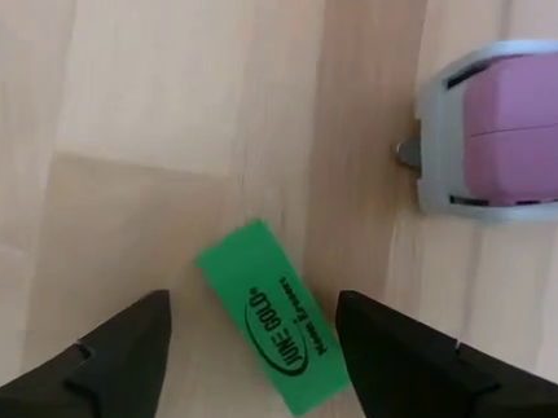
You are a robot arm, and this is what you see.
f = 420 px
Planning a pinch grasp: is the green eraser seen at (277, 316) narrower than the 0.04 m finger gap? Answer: Yes
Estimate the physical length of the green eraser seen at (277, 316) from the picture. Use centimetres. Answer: Roughly 4.7 cm at its longest.
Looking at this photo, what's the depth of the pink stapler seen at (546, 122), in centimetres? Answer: Around 6.9 cm.
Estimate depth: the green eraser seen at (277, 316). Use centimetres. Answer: 10.3 cm from the camera.
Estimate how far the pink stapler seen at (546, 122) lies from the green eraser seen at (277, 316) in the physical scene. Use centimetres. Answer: The distance is about 6.6 cm.
